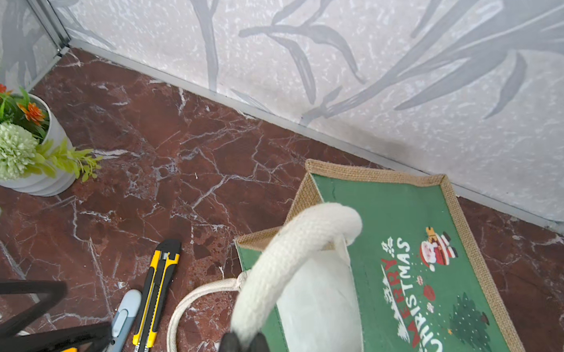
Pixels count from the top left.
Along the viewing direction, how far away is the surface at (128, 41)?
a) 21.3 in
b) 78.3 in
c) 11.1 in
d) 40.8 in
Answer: a
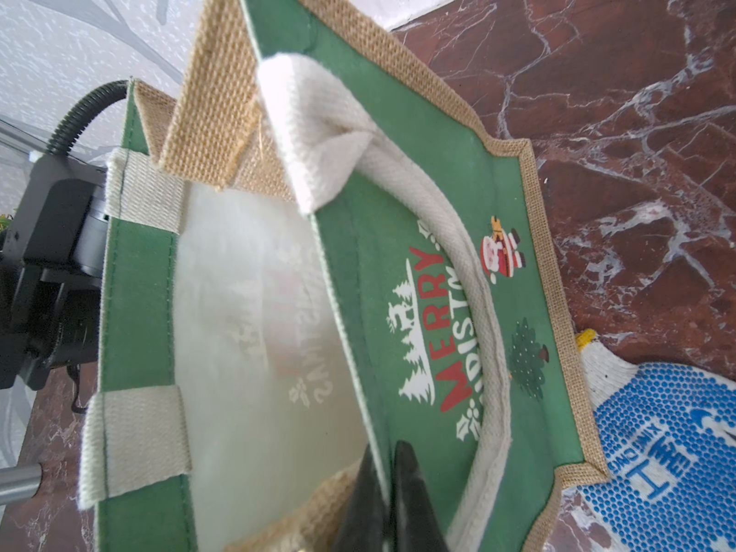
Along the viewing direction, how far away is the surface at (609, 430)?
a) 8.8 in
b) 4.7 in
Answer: a
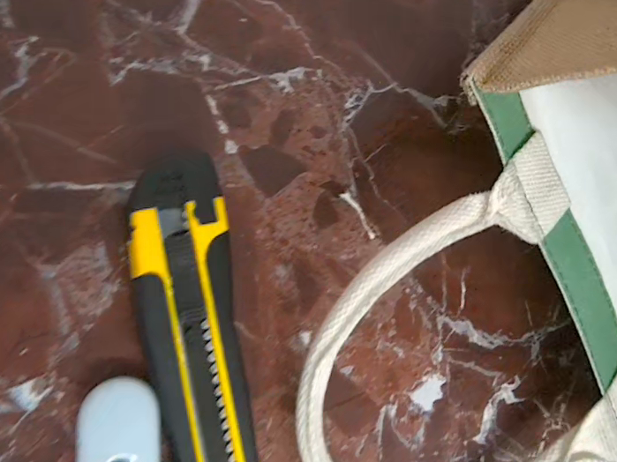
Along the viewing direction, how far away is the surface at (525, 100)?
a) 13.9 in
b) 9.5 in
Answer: b
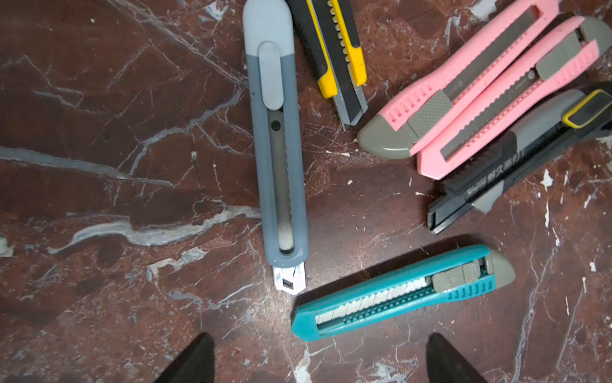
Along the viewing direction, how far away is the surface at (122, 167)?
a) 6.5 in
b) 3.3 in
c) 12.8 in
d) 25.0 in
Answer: a
